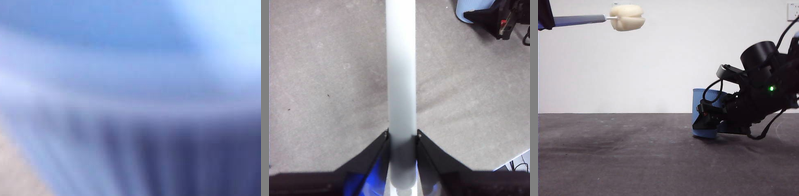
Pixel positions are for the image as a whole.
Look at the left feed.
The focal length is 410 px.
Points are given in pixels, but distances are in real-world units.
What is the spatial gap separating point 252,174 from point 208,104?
15mm

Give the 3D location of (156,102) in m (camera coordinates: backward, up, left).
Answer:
(-0.076, -0.001, -0.005)

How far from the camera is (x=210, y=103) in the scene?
73mm

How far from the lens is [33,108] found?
0.086 meters

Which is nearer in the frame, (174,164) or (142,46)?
(174,164)

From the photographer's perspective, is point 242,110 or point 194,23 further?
point 194,23

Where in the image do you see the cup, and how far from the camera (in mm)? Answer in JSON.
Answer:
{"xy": [190, 85], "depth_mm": 80}

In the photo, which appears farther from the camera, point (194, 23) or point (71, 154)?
point (194, 23)

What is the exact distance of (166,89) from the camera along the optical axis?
8.0 centimetres

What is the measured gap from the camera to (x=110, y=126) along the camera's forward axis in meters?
0.075

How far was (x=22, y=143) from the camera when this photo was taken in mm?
91

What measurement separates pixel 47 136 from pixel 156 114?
0.023 meters

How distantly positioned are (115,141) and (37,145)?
20mm

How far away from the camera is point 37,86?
8.8 cm

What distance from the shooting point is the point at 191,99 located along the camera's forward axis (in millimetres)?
75

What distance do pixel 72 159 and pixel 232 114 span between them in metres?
0.031

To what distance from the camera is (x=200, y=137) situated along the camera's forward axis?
68mm

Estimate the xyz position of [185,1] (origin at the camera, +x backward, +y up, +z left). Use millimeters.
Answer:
(-105, 25, -14)
